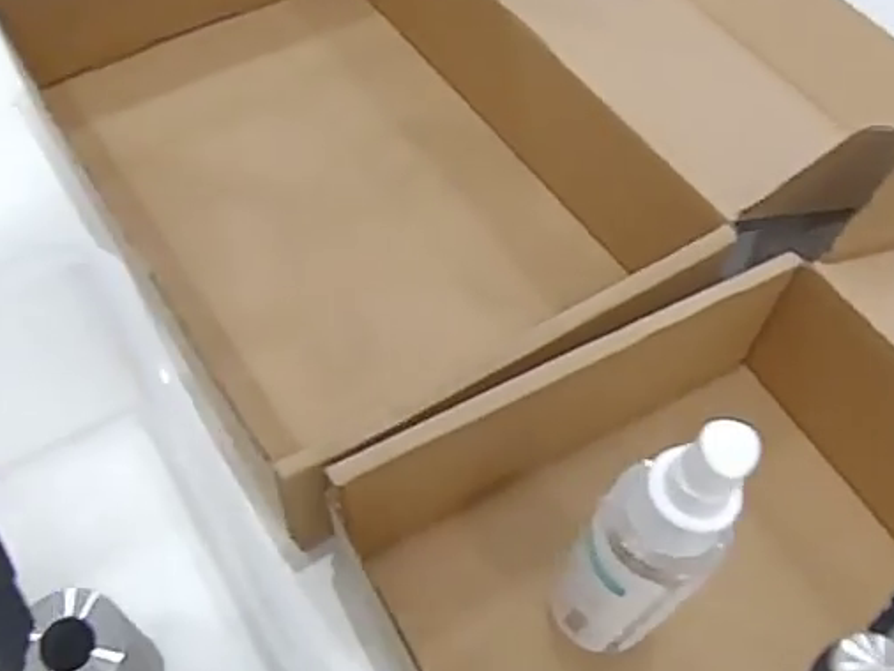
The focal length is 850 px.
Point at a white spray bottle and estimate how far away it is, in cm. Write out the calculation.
Pixel: (659, 532)
Edges: (613, 485), (706, 577)
Apparent size = sqrt((706 - 613)^2 + (577 - 485)^2) = 131 px
Physical size: about 3.7 cm
Depth = focal length * physical size / apparent size = 850 * 3.7 / 131 = 24.0 cm
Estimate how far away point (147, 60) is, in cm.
46.6
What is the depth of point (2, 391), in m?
0.32
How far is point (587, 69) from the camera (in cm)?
38.1
